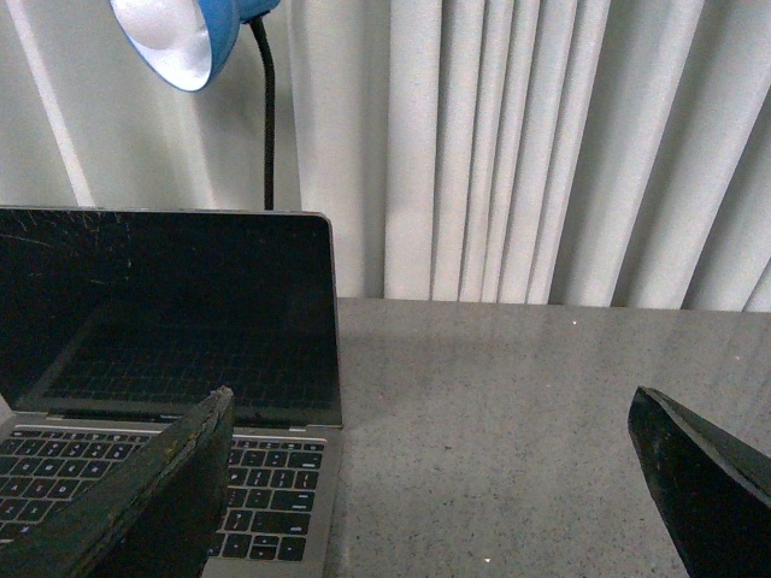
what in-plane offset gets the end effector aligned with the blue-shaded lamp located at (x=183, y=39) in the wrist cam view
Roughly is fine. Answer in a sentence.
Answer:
To face the blue-shaded lamp located at (x=183, y=39) head-on, the hand should translate 16 centimetres left and 6 centimetres up.
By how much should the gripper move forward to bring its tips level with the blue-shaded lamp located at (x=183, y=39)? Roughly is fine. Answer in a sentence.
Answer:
Only counting the approach direction, the blue-shaded lamp located at (x=183, y=39) is forward of the fingertip plane by 33 centimetres.
